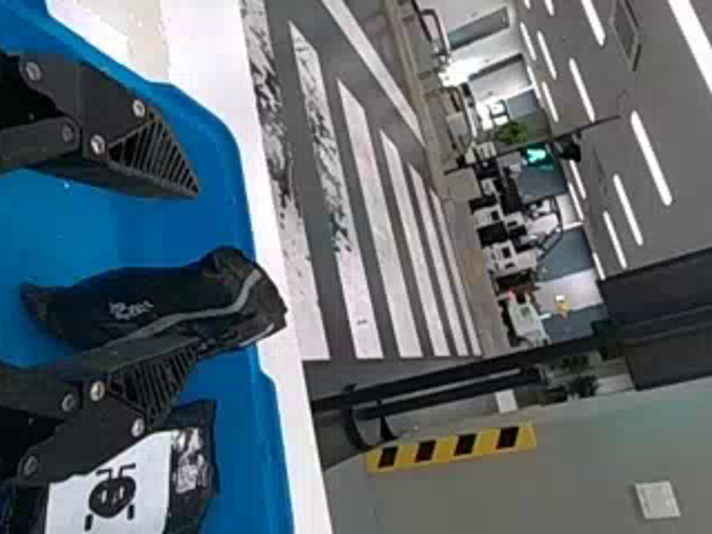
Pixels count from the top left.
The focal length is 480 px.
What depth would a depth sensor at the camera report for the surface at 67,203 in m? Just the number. 0.32
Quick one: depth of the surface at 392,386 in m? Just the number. 1.57
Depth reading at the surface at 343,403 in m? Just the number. 1.62
